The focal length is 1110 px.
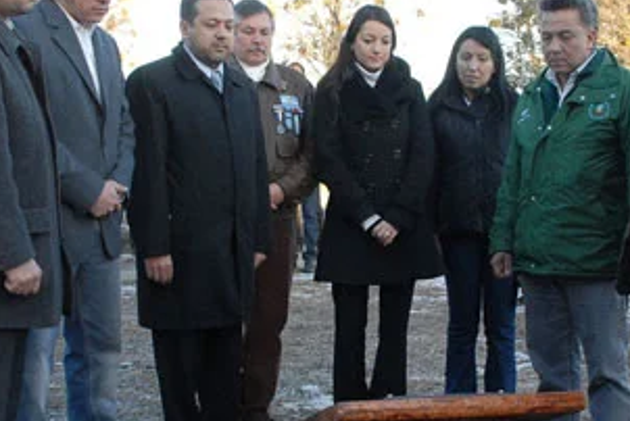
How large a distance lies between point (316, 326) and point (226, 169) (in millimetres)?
4998

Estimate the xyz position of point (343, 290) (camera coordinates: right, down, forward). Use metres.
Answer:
(0.14, 0.39, 5.43)

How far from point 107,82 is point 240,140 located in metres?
0.65

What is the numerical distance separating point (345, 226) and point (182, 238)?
86cm

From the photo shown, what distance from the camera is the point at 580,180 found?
180 inches

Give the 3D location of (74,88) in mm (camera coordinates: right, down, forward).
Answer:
(-947, -479, 4535)

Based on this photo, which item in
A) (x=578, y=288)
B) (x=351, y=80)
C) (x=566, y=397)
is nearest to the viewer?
(x=566, y=397)

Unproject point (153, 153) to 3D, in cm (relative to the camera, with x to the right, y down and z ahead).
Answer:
(-68, -24, 483)

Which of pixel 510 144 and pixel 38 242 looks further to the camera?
pixel 510 144

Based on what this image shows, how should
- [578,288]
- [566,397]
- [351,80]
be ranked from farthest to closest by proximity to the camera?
[351,80], [578,288], [566,397]

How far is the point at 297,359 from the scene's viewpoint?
8.12 m

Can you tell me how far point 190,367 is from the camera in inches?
194

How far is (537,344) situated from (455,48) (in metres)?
1.63

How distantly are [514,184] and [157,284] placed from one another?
5.33 ft

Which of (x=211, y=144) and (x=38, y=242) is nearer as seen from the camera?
(x=38, y=242)

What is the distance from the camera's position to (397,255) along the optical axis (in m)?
5.34

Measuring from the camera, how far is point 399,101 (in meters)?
5.41

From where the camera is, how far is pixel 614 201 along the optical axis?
4565mm

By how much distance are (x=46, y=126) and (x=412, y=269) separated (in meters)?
2.04

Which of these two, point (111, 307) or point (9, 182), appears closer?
point (9, 182)

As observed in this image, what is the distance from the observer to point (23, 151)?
3.78 metres

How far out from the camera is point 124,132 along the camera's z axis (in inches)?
188

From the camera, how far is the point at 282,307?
5.84 meters
